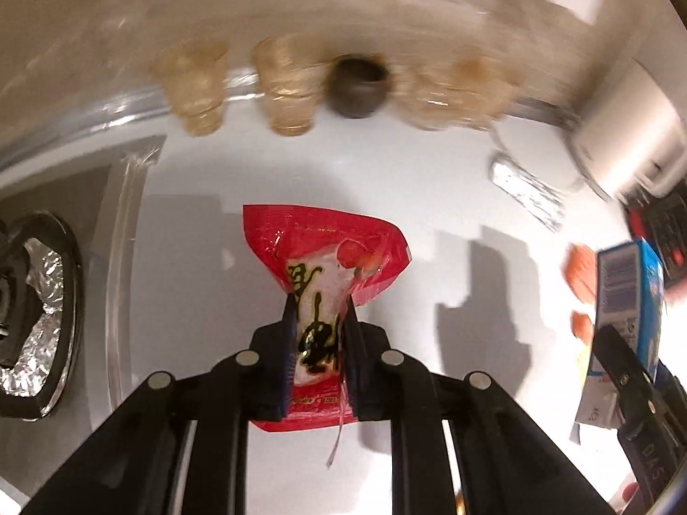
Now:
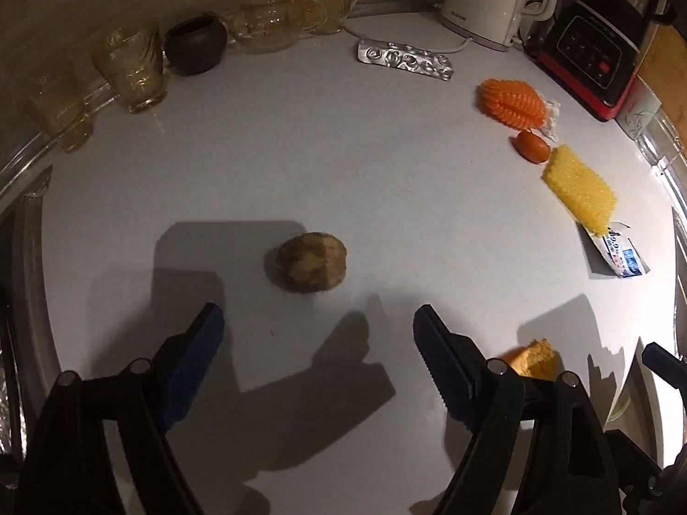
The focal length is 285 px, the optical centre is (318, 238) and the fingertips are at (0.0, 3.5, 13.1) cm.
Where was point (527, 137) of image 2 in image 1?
[584, 320]
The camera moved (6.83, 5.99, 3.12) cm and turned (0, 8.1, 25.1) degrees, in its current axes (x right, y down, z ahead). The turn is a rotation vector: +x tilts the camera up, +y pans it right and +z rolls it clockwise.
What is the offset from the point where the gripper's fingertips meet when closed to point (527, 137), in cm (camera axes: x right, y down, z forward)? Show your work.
Same point in image 1: (584, 320)
Lens distortion: too large to triangulate
Depth by eye ≈ 20.1 cm
Right of the camera ≈ 19.7 cm
Down from the camera ≈ -9.5 cm
From the fingertips = (right, down, depth) − fingertips = (19.7, -9.5, 20.1) − (0.0, 3.5, 13.1) = (19.7, -13.0, 7.0) cm
Between the fingers? no
